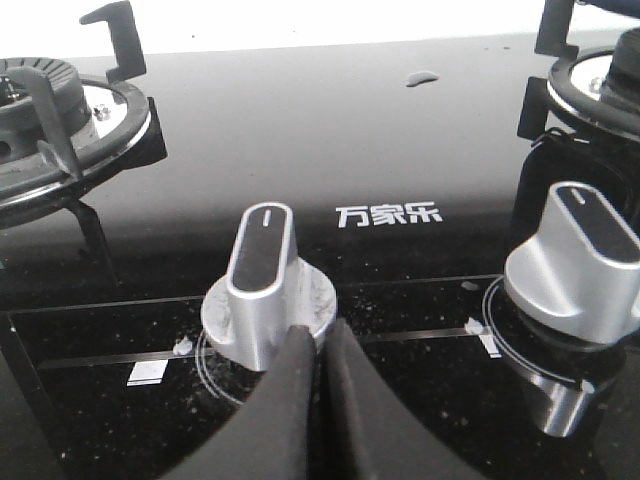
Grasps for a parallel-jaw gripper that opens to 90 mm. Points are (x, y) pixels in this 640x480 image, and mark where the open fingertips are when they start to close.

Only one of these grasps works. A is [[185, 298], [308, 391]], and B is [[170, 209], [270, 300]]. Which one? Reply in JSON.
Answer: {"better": "A", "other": "finger_hits_object"}

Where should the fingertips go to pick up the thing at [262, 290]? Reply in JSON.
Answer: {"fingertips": [[179, 378], [340, 272]]}

